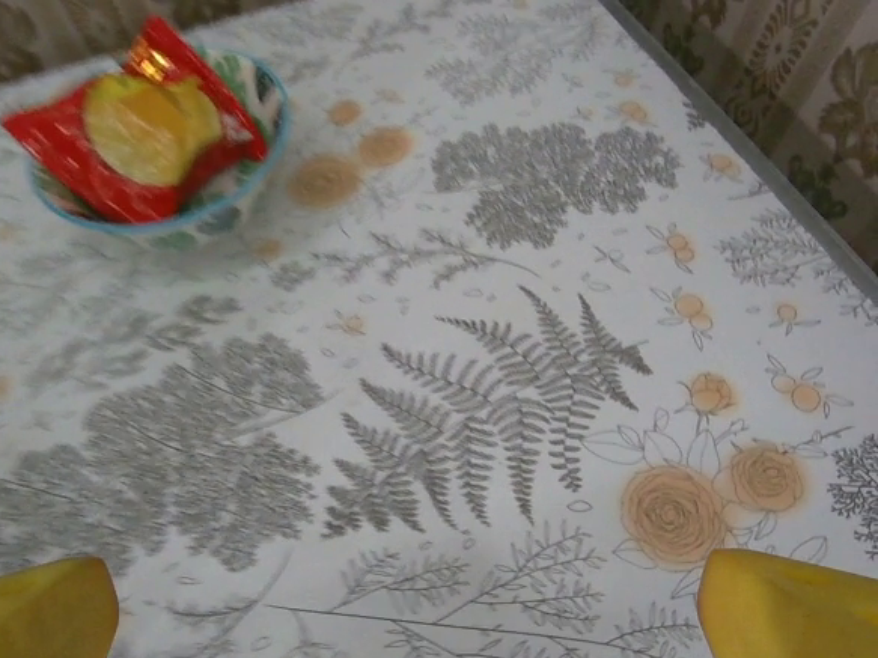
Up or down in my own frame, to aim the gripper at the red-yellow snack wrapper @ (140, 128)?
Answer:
In the end effector's frame, pointing straight at the red-yellow snack wrapper @ (140, 128) requires the gripper to move up.
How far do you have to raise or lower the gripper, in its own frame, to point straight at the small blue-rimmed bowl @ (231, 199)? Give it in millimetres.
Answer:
The gripper's vertical error to the small blue-rimmed bowl @ (231, 199), expressed in its own frame, is 26 millimetres up.
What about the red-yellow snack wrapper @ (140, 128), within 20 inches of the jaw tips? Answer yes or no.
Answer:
Yes.
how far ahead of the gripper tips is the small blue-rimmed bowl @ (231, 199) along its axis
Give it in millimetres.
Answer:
The remaining forward travel before the fingers are even with the small blue-rimmed bowl @ (231, 199) is 198 millimetres.
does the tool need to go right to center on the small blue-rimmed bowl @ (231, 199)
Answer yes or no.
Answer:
No.
